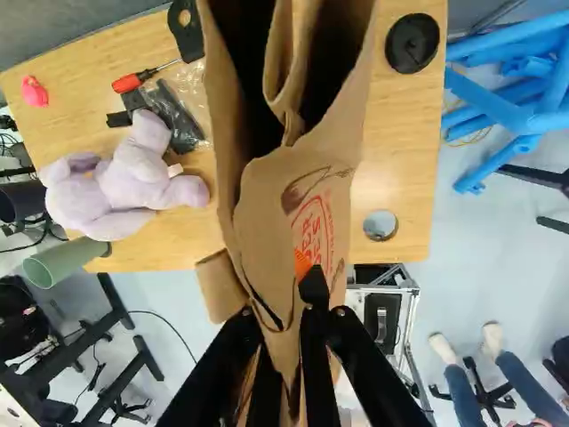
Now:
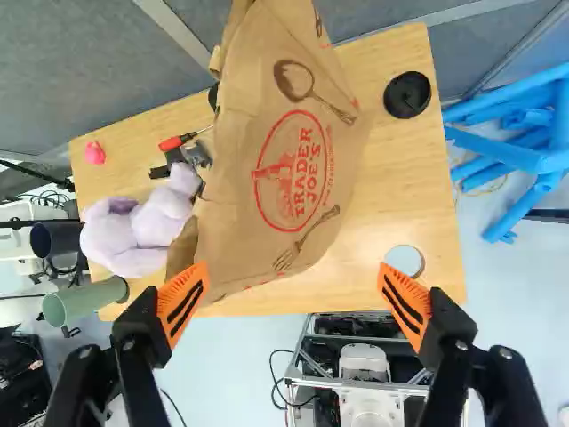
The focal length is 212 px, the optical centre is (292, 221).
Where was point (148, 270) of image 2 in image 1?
[129, 232]
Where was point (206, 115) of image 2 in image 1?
[165, 46]
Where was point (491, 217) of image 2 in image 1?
[466, 168]
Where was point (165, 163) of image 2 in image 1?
[124, 107]
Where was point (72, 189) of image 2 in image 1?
[15, 129]
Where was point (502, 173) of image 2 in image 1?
[487, 124]
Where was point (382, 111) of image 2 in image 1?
[382, 60]
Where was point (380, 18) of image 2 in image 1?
out of view
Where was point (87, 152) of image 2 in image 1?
[25, 91]
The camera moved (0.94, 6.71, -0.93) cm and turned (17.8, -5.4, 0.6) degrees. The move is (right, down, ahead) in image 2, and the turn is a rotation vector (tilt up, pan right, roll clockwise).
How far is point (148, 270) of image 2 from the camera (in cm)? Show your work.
Same point in image 1: (129, 232)
Lens distortion: small
With the camera's turn undone = (129, 232) rotated by (-17.8, 5.4, -0.6) degrees = (150, 300)
Parallax in y = 300 - 270 = 30 px
Pixels from centre = 300 - 221 = 79 px
Depth = (focal length * move down - pixels from centre * move ahead) / parallax = (212 * 6.71 - 79 * (-0.93)) / 30 = (1422.52 - (-73.47)) / 30 = 1495.99 / 30 = 49.9 cm
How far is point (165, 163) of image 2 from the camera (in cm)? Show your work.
Same point in image 1: (124, 107)
Lens distortion: small
With the camera's turn undone = (124, 107) rotated by (-17.8, 5.4, -0.6) degrees = (168, 187)
Parallax in y = 187 - 163 = 24 px
Pixels from centre = 187 - 221 = -34 px
Depth = (focal length * move down - pixels from centre * move ahead) / parallax = (212 * 6.71 - (-34) * (-0.93)) / 24 = (1422.52 - 31.62) / 24 = 1390.9 / 24 = 58.0 cm
